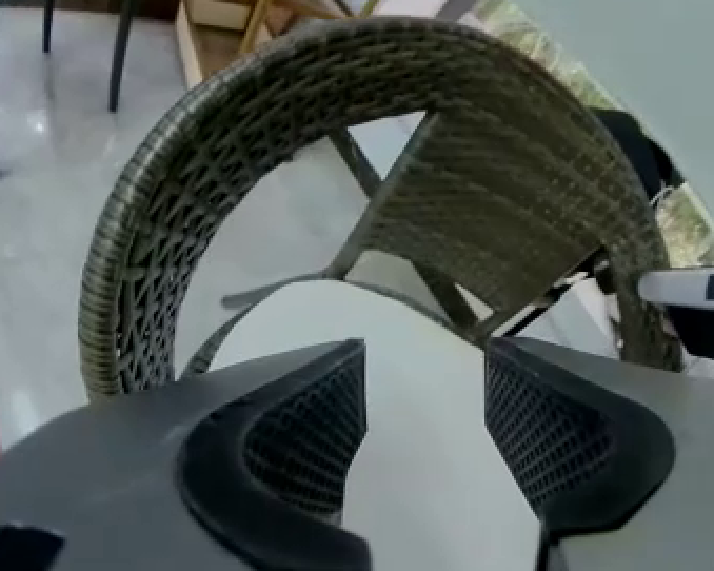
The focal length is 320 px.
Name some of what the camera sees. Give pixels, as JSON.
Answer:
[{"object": "cushion", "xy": [424, 513]}]

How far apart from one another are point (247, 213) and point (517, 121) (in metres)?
0.69

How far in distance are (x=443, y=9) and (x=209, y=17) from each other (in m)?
0.86

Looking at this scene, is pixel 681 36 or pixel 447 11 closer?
pixel 681 36

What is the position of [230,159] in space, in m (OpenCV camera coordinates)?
(-0.068, -0.062, 0.156)

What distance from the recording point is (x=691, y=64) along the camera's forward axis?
0.38 m

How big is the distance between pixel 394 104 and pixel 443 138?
0.07m

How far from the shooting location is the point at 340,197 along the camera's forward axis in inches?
38.16

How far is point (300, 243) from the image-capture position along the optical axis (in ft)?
2.75

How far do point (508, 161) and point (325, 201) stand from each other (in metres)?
0.71

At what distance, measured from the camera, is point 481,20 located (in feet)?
2.63

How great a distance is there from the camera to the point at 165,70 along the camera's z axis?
788mm

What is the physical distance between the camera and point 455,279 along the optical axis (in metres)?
0.40

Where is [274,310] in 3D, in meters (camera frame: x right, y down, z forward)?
(-0.078, 0.025, 0.319)

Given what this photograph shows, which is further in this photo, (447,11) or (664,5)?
(447,11)

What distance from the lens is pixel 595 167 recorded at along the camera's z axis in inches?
10.85

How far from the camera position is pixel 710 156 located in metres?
0.44

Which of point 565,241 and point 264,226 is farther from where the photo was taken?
point 264,226
